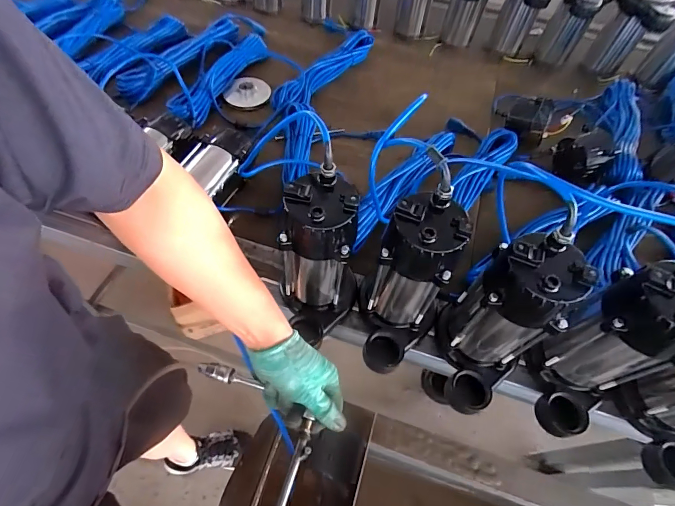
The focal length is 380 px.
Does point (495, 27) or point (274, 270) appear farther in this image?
point (495, 27)

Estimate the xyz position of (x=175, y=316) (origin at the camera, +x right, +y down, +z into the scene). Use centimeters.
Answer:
(-53.4, 21.0, 122.0)

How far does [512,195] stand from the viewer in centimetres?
83.6

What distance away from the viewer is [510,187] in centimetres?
83.3

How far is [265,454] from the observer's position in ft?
1.654

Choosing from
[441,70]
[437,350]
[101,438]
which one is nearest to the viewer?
[101,438]

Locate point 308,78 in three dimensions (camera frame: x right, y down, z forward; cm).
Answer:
(-7.2, -41.1, 89.8)

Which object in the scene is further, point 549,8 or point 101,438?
point 549,8

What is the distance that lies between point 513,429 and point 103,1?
5.805ft

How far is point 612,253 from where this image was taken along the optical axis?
0.669 metres

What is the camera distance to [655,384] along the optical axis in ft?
1.781

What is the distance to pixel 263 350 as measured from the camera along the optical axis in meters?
0.444

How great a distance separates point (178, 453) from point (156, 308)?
0.507 m

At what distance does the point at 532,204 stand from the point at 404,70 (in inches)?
18.58

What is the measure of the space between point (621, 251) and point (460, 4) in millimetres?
707

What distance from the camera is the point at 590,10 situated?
2.994 ft

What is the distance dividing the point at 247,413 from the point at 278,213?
2.940ft

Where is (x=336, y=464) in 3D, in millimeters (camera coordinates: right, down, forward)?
(-3, 274, 491)

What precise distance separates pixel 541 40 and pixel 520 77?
6.02 inches

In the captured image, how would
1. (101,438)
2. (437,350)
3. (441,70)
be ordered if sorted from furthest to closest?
(441,70) > (437,350) > (101,438)

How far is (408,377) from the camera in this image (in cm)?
140.0

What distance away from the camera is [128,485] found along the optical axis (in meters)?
1.109

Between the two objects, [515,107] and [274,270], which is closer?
[274,270]
